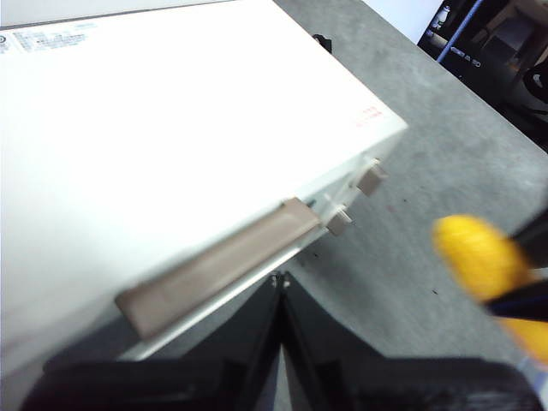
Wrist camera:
The forward offset of the beige handle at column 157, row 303 from the gripper's fingertips along the gripper's axis is 6.6 centimeters.
As shown by the wrist cam, the gripper reaches the beige handle in aim by moving down.
Relative to the gripper, the beige handle is on the left.
